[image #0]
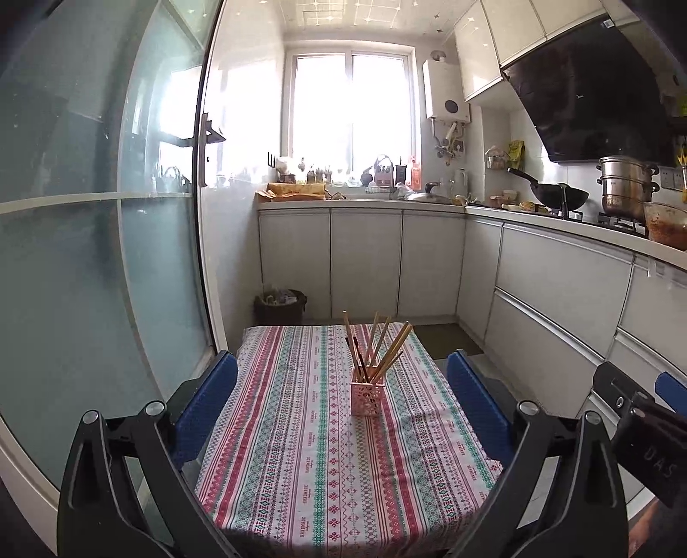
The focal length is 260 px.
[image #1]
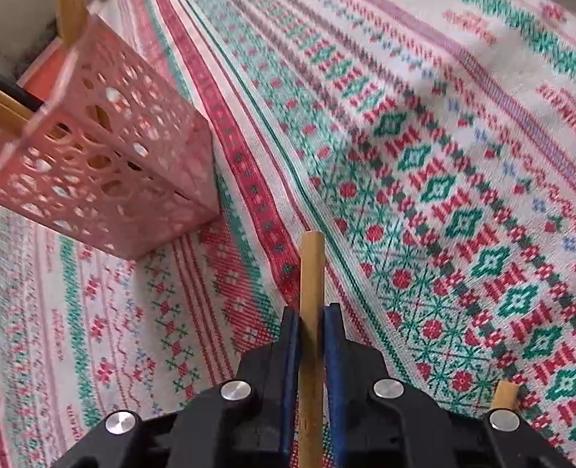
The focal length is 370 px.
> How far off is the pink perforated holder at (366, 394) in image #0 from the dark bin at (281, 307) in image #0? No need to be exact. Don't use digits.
eighty-two centimetres
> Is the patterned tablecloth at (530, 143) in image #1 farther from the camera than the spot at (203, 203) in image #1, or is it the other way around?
the spot at (203, 203) in image #1
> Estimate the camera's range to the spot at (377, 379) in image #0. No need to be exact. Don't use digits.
fifty-seven centimetres
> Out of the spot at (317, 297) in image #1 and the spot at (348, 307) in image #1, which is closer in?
the spot at (317, 297) in image #1
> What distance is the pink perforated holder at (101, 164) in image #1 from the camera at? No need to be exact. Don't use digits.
thirteen centimetres
